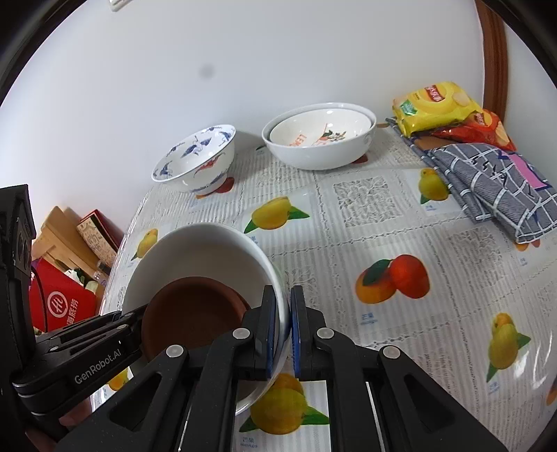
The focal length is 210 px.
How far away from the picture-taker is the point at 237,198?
0.349 meters

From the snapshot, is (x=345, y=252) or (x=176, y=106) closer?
(x=345, y=252)

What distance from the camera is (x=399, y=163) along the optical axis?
30.8 centimetres

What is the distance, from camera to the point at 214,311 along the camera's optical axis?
123 mm

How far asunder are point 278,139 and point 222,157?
110 millimetres

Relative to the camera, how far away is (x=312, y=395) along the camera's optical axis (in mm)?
154

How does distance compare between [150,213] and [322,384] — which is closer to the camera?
[322,384]

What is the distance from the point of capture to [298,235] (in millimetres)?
270

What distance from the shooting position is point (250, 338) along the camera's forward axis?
0.074m

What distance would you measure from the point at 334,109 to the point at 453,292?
37.9 centimetres

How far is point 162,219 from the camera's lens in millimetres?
381

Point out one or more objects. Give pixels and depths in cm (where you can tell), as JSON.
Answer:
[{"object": "red box", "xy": [59, 306]}, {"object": "plain white bowl", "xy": [195, 247], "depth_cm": 14.4}, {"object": "table", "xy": [382, 208], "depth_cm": 26.1}, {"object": "folded grey checked cloth", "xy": [494, 184]}, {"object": "blue-patterned bowl", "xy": [196, 159]}]

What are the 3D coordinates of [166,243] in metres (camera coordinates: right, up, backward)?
(-0.083, -0.005, -0.138)

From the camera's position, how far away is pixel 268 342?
0.246 feet

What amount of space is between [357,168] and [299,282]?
0.213 metres

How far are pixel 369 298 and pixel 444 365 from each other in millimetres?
109

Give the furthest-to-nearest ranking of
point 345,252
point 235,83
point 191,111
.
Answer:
point 191,111 → point 235,83 → point 345,252

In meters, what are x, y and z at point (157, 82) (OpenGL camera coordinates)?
(-0.267, 0.330, -0.309)
